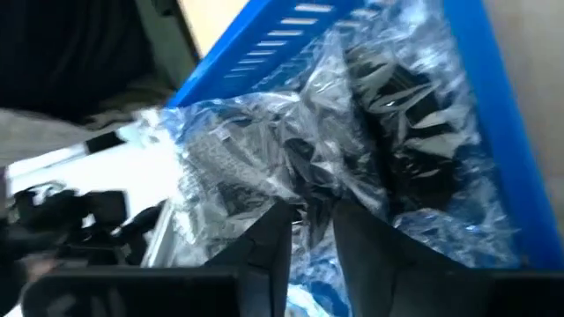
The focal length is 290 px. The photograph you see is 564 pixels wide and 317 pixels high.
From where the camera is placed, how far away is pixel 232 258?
0.06m

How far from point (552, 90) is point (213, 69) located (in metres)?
0.11

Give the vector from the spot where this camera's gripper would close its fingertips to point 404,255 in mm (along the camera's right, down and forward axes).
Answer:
(16, 2, -47)

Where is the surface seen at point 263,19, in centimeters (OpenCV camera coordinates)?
(-0.6, -4.5, 9.0)

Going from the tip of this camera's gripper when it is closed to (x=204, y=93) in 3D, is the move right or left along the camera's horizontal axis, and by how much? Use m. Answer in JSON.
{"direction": "left", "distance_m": 0.050}

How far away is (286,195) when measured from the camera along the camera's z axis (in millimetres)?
112

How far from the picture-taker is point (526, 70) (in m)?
0.08

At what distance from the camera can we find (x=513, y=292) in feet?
0.11

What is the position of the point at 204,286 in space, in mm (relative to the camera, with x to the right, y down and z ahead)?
(-10, 15, 34)

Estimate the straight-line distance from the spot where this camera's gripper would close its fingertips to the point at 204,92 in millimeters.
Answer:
78

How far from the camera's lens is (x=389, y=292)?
6.0 cm

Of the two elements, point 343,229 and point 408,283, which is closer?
point 408,283

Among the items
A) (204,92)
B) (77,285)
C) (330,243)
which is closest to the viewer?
(77,285)

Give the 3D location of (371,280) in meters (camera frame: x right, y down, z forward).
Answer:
(0.021, 0.029, 0.069)

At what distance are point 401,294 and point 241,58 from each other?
0.321 feet

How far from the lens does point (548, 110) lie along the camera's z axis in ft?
0.27

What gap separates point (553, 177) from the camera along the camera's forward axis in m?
0.09

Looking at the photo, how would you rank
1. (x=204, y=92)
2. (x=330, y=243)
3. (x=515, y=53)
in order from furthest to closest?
1. (x=204, y=92)
2. (x=330, y=243)
3. (x=515, y=53)

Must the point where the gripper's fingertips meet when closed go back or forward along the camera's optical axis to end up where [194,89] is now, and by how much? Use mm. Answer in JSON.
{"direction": "forward", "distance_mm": 24}

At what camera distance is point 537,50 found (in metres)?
0.08

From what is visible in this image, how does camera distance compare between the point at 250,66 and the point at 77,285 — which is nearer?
the point at 77,285

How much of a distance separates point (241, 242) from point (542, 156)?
3.74 inches

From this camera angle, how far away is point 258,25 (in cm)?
9.2

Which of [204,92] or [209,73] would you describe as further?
[204,92]

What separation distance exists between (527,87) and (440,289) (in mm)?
74

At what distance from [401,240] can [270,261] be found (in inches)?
1.29

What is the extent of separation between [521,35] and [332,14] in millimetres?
56
